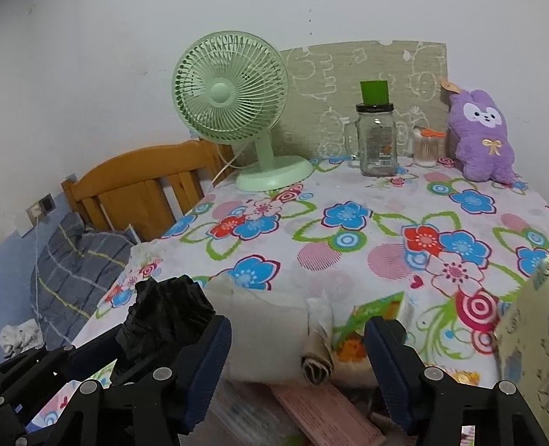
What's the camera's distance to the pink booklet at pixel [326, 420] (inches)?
5.5
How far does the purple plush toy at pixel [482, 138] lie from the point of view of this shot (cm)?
37.7
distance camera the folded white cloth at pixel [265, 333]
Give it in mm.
172
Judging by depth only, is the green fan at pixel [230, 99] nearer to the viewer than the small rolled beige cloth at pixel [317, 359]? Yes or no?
no
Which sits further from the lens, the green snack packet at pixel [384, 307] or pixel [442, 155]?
pixel [442, 155]
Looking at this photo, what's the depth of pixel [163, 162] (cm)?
76.1
